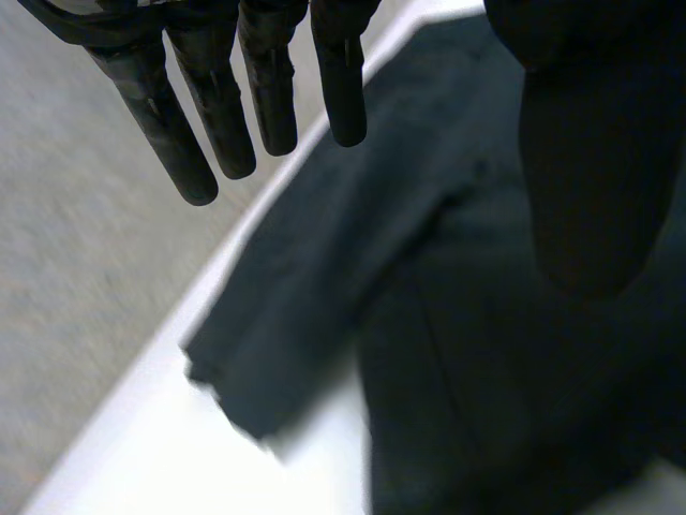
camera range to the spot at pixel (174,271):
63.7 cm
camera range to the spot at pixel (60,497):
53.8 cm
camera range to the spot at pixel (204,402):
40.9 cm
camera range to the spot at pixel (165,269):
63.0 cm
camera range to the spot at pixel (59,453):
57.9 cm
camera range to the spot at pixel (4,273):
53.3 cm
